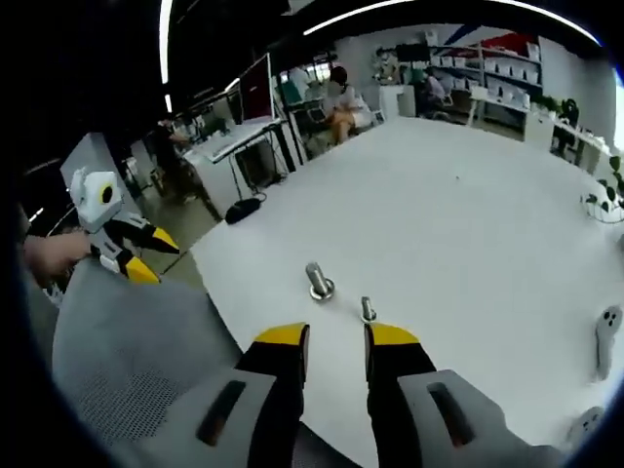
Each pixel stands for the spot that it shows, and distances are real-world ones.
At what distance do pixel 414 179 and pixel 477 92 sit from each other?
2754mm

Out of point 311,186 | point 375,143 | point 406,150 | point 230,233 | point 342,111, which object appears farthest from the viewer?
point 342,111

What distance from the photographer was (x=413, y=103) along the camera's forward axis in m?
3.348

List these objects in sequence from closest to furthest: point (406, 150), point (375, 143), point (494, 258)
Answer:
1. point (494, 258)
2. point (406, 150)
3. point (375, 143)

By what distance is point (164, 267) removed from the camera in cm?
186.4

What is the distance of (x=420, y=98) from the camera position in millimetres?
3369

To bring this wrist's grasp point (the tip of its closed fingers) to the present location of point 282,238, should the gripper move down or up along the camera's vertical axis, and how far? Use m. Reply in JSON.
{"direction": "up", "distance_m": 0.047}

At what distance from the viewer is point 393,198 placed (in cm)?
44.9

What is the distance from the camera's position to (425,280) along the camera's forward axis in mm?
282

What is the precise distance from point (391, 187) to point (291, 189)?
29.3 cm

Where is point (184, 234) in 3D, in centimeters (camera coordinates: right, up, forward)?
(-189.9, -0.1, 227.7)

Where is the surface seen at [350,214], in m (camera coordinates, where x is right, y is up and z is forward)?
(0.051, 0.044, 0.444)

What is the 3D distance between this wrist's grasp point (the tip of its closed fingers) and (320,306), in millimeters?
178

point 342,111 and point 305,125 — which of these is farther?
point 305,125

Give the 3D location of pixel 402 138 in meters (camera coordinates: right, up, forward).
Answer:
(0.306, 0.391, 0.740)

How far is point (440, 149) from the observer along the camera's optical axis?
60.5cm

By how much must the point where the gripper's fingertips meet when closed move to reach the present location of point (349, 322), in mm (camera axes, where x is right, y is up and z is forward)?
(20, -66, 138)

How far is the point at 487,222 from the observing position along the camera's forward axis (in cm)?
32.2

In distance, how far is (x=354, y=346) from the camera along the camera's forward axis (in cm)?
23.8

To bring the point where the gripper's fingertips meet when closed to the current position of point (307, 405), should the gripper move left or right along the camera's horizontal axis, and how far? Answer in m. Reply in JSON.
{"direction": "left", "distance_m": 0.035}

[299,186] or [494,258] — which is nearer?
[494,258]

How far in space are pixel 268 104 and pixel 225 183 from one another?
5.371 ft

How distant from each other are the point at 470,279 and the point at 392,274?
5.06 inches

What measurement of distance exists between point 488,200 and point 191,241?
8.671ft

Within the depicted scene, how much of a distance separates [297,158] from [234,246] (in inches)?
78.42

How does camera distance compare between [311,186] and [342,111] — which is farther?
[342,111]

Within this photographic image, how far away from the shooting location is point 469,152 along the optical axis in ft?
1.817
